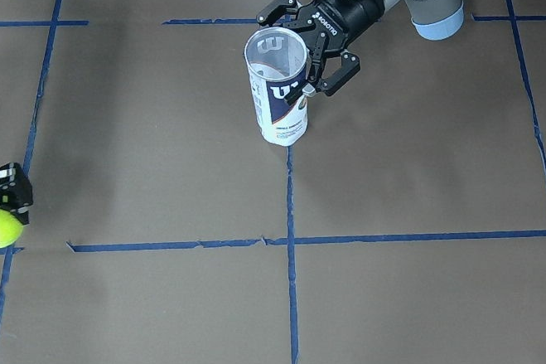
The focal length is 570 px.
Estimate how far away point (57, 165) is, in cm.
86.6
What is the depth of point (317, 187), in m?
0.872
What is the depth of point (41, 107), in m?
0.904
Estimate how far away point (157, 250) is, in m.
0.818
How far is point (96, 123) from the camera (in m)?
0.900
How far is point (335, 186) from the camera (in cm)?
87.5
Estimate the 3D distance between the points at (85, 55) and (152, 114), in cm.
16.2
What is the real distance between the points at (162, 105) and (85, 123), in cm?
12.0
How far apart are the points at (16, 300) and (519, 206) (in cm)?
73.4
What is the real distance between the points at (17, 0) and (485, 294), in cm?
90.9
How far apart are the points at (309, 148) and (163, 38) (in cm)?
32.2
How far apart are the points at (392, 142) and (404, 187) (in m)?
0.080
